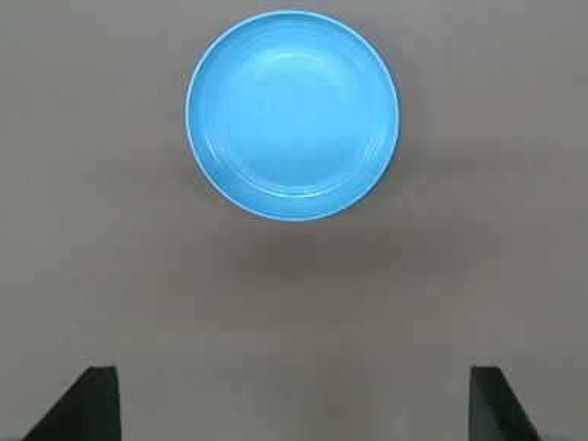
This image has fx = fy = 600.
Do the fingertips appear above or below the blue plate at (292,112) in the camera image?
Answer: The fingertips appear below the blue plate at (292,112) in the camera image.
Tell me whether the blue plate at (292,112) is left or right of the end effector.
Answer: Hmm, left.
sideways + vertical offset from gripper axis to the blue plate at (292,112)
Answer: Go 2.9 centimetres left and 6.6 centimetres up.
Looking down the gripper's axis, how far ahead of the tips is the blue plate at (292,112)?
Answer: 40.5 centimetres ahead.
